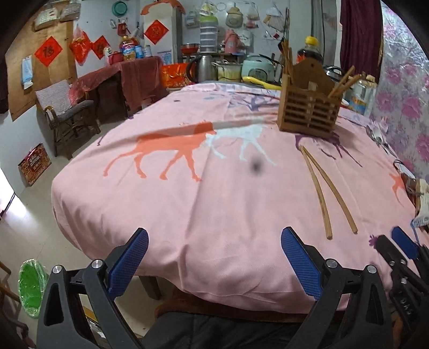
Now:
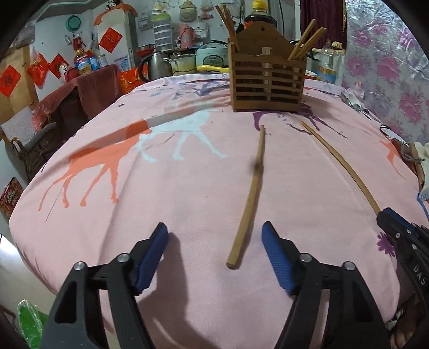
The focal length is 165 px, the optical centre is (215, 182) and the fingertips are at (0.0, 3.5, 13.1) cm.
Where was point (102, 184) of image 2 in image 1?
[180, 165]
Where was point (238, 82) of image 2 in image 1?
[287, 108]
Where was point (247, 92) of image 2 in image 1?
[293, 117]
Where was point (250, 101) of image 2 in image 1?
[293, 125]
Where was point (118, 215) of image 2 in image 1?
[203, 191]
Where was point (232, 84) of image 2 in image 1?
[282, 108]
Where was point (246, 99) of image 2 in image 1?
[291, 122]
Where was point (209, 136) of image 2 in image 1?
[264, 147]
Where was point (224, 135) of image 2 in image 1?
[274, 148]
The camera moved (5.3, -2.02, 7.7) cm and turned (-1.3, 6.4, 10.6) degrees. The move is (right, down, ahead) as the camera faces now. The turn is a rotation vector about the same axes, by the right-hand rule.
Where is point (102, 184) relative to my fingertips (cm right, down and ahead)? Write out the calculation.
Match in image 1: (180, 165)
Lens distortion: too large to triangulate
Depth by eye ≈ 16.8 cm
Right of the camera ≈ -13.8 cm
Down from the camera ≈ 0.2 cm
From the fingertips = (right, down, depth) - fingertips = (-13.8, 0.2, 16.8) - (0.0, 3.5, 13.1) = (-13.8, -3.3, 3.7) cm
Would closing now pinch that exact spot? no
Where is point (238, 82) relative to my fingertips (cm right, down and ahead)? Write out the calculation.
Match in image 1: (287, 108)
Lens distortion: too large to triangulate
Depth by eye ≈ 25.8 cm
Right of the camera ≈ 4.1 cm
Down from the camera ≈ -18.1 cm
From the fingertips = (right, down, depth) - fingertips = (4.1, -18.1, 25.8) - (0.0, 3.5, 13.1) = (4.1, -21.6, 12.7) cm
Would closing now pinch that exact spot? no
